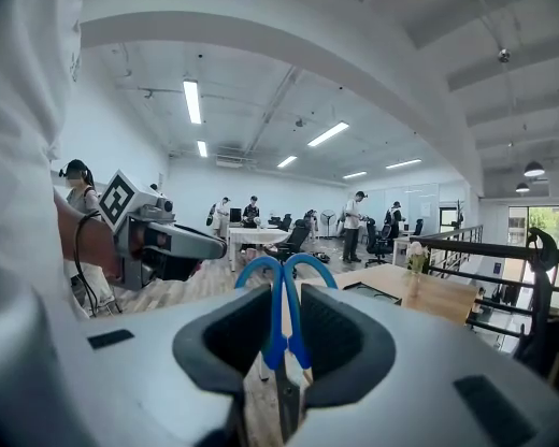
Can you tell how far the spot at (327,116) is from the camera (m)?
Maybe 3.373 meters.
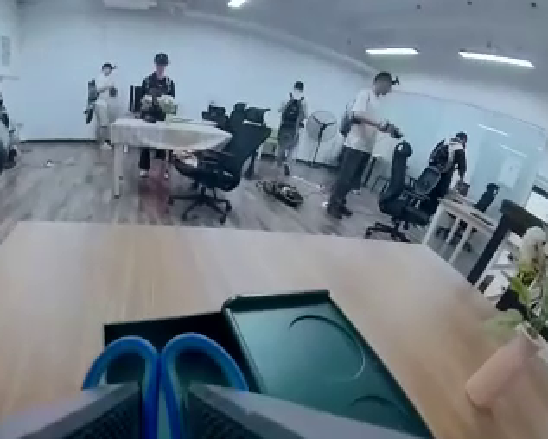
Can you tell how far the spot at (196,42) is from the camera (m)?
Maybe 4.584 meters.
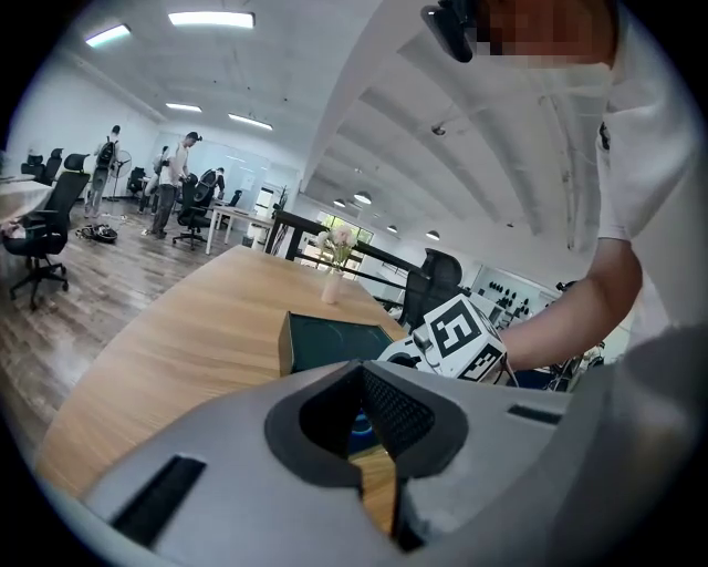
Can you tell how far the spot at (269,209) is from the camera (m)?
Maybe 4.794 meters.
